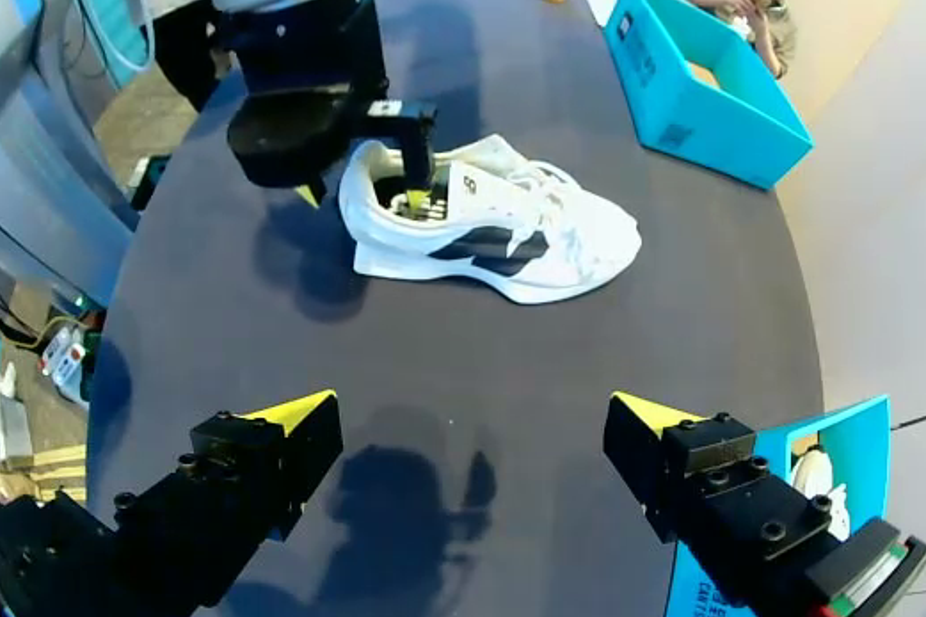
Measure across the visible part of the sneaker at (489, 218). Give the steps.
Actual span ≈ 12.5 cm
Opposite edges: (478, 279), (504, 139)
Apparent span = sqrt((504 - 478)^2 + (279 - 139)^2) = 142 px
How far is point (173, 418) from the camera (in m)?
0.245
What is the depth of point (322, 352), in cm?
30.5
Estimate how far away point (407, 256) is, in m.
0.322
